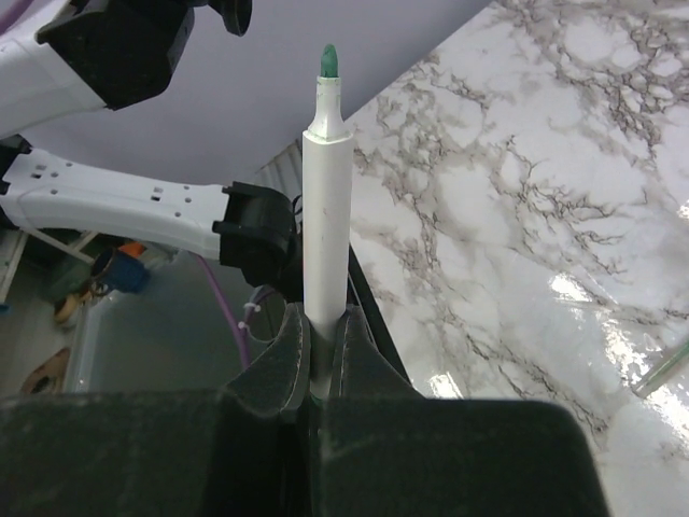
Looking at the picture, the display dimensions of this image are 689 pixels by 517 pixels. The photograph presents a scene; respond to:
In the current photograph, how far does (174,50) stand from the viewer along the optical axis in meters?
0.26

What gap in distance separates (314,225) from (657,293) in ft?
1.03

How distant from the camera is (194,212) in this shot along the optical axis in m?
0.40

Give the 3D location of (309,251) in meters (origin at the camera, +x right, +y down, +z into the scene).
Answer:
(-0.010, -0.003, 0.117)

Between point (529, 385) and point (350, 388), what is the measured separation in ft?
0.98

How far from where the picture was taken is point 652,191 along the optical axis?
34.9cm

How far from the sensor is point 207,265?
66.0 cm

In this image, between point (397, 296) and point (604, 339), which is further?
point (397, 296)

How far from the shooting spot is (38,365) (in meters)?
2.29

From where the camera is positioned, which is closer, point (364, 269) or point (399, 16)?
point (364, 269)

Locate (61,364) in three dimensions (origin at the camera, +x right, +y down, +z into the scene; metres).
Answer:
(-1.489, 0.541, 2.180)

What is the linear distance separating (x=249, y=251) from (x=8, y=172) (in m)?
0.22

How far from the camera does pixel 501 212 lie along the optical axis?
0.42 metres

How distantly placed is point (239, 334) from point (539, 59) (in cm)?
49.5

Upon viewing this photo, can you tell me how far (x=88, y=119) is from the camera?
1.962 ft

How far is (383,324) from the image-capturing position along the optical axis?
0.44m

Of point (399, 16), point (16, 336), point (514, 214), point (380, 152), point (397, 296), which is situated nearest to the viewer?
point (514, 214)

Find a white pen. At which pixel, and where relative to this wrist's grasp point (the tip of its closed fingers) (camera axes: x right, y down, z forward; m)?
[325, 194], offset (0.001, -0.036, -0.043)
